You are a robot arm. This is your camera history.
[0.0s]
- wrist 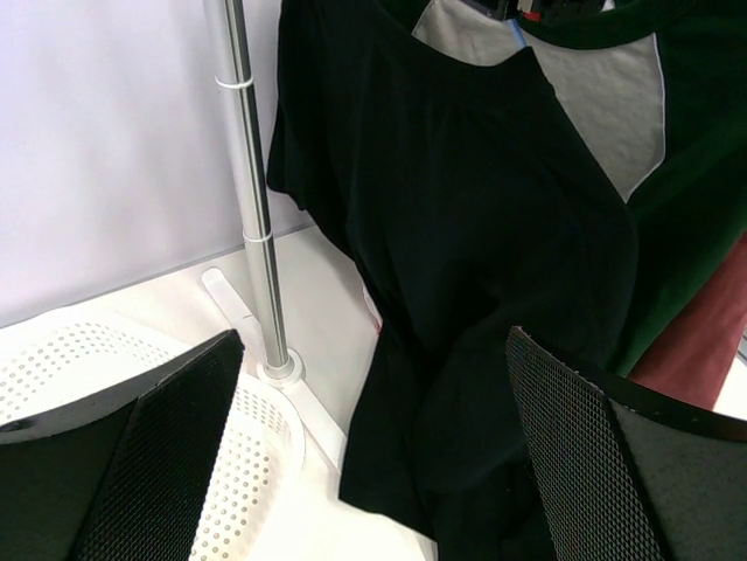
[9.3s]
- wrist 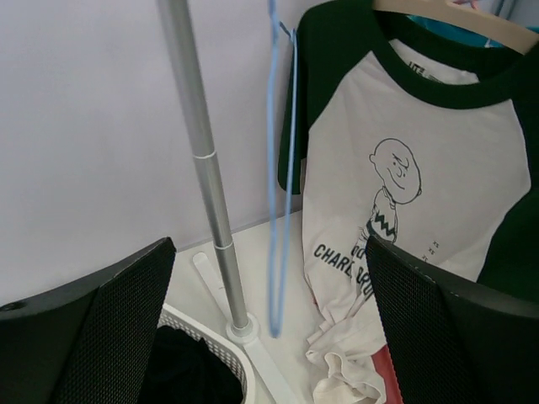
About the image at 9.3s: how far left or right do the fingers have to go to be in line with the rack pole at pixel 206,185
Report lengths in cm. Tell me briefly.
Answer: Close to 6.0 cm to the left.
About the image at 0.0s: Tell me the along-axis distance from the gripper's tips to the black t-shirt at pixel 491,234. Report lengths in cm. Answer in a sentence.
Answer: I'd say 13.9 cm.
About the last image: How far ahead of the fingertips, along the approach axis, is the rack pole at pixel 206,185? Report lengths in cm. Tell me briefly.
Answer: 13.0 cm more.
